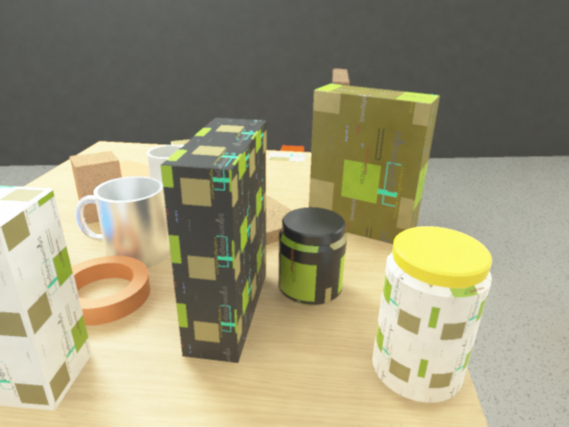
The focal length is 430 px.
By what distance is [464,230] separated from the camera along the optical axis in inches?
105.19

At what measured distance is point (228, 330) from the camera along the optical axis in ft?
1.388

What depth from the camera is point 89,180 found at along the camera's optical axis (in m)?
0.680

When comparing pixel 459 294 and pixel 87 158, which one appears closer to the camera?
pixel 459 294

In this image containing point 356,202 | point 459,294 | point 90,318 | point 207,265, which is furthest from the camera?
point 356,202

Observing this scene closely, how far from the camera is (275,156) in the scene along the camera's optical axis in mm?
1029

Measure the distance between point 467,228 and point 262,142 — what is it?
8.273 ft

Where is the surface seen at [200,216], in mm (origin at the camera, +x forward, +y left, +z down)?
(371, 72, 3)

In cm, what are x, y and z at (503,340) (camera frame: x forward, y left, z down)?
(180.6, -92.0, 53.2)

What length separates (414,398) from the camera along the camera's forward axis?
0.397 meters

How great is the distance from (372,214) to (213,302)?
33.4cm

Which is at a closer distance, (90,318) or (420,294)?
(420,294)

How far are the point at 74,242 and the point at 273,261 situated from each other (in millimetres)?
306

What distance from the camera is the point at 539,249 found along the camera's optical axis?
2.485 m

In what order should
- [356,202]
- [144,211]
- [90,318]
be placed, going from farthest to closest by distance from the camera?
[356,202] → [144,211] → [90,318]

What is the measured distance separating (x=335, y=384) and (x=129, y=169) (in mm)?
612

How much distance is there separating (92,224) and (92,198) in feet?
0.445

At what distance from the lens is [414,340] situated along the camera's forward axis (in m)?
0.371

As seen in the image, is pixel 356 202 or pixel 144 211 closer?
pixel 144 211

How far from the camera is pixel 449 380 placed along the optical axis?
1.268 ft

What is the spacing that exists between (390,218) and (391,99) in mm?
176

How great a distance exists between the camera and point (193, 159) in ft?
1.200

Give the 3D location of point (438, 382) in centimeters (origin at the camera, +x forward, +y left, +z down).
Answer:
(38.5, -13.8, 15.1)
